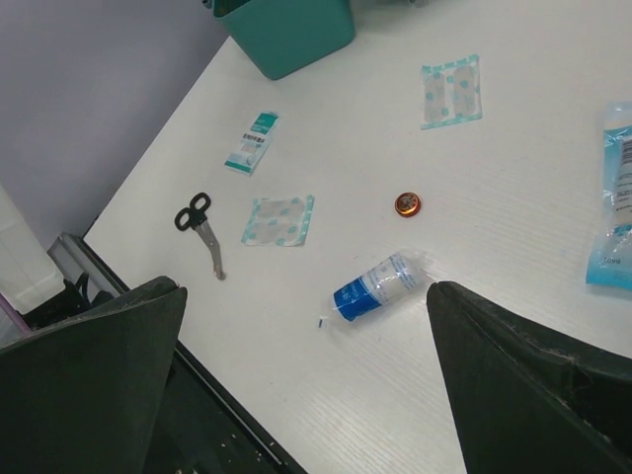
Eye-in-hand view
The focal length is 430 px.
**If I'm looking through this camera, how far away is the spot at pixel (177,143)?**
67.9 centimeters

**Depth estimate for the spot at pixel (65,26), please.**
60.3 centimeters

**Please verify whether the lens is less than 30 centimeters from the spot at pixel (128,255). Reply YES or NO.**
NO

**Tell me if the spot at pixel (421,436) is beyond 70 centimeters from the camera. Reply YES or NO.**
NO

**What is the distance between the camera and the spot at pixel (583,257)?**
35.1 centimeters

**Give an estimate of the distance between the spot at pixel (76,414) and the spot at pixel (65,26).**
69.7 centimeters

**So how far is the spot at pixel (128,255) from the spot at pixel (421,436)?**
47.5 centimeters

